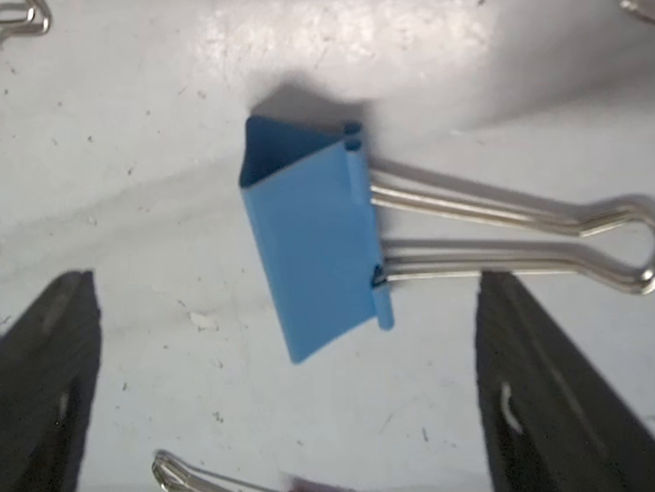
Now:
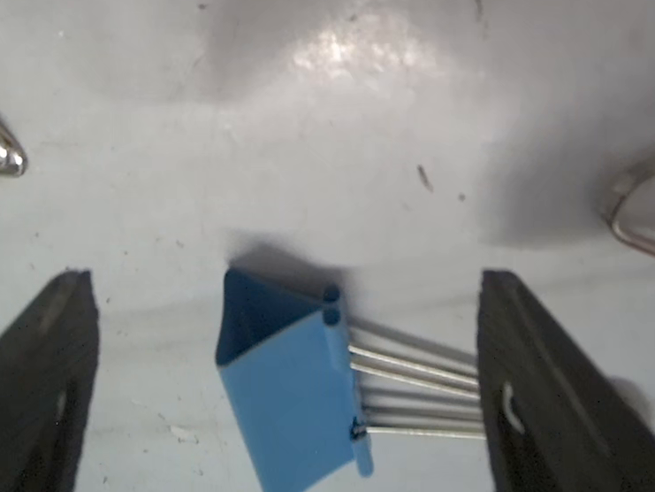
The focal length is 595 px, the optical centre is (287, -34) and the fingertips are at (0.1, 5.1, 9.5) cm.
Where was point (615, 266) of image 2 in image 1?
[634, 61]
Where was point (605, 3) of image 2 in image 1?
out of view
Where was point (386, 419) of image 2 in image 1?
[408, 268]
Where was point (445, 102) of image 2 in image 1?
out of view
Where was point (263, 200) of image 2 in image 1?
[285, 32]
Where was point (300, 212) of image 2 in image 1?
[322, 41]
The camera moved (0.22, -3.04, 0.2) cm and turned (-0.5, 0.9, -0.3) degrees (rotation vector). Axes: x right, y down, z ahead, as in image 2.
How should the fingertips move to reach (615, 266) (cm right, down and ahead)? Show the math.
Same point in image 1: (634, 61)
Lens distortion: small
With the camera's turn undone = (634, 61) rotated by (0.5, -0.9, 0.3) degrees = (621, 57)
Parallax in y = 57 − 266 = -209 px
Pixels from centre = 57 − (-34) = 91 px
Depth = (focal length × move down − pixels from centre × move ahead) ÷ parallax = (595 × (-3.04) − 91 × 0.2) ÷ (-209) = (-1808.8 − 18.2) ÷ (-209) = -1827 ÷ (-209) = 8.7 cm
Right of the camera ≈ 4.9 cm
Down from the camera ≈ 4.1 cm
From the fingertips = (right, down, depth) − fingertips = (4.9, 4.1, 8.7) − (0.1, 5.1, 9.5) = (4.8, -1.0, -0.8) cm
Would the fingertips close on that exact spot? maybe
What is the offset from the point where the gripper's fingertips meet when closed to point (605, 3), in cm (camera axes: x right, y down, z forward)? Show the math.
Same point in image 1: out of view, so can't triangulate
Estimated depth ≈ 7.5 cm
Right of the camera = (x − centre x) × depth ÷ focal length = (605 − 287) × 7.5 ÷ 595 = 4.0 cm
Down from the camera = (y − centre y) × depth ÷ focal length = (3 − (-34)) × 7.5 ÷ 595 = 0.5 cm
From the fingertips = (right, down, depth) − fingertips = (4.0, 0.5, 7.5) − (0.1, 5.1, 9.5) = (3.9, -4.6, -2.0) cm
Would the fingertips close on that exact spot? no
